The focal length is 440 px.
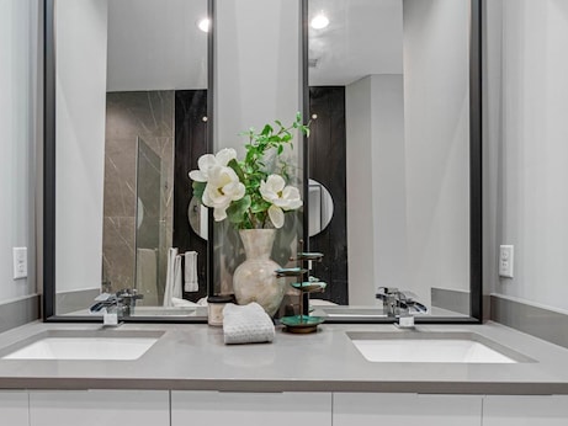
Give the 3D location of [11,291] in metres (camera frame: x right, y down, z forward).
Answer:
(-0.86, 0.25, 1.33)

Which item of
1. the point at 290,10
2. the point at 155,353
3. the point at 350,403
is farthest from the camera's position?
the point at 290,10

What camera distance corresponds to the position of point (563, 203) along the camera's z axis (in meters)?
1.19

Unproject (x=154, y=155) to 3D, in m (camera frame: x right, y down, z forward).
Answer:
(-0.45, -0.20, 1.51)

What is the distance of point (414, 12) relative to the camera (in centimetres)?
154

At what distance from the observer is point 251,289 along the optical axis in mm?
1394

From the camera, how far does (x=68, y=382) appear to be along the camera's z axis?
2.90 ft

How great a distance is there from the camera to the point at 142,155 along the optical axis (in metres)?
1.51

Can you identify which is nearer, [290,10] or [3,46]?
[3,46]

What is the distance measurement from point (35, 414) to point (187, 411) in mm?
328

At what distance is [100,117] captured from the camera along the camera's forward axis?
1505 mm

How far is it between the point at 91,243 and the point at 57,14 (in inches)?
32.0

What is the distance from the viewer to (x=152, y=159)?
4.94 ft

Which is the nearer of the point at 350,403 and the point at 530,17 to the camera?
the point at 350,403

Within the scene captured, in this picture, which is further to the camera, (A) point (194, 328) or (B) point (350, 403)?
(A) point (194, 328)

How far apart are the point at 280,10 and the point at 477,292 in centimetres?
117

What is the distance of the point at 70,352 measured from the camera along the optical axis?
132 centimetres

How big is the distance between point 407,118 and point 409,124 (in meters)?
0.02

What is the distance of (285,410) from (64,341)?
0.82 metres

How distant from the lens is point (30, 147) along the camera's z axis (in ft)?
4.77

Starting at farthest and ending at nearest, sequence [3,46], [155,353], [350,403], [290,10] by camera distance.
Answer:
[290,10] > [3,46] > [155,353] > [350,403]

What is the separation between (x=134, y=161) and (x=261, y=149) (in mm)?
447

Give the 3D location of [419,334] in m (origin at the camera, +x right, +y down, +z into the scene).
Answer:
(0.41, 0.37, 1.37)
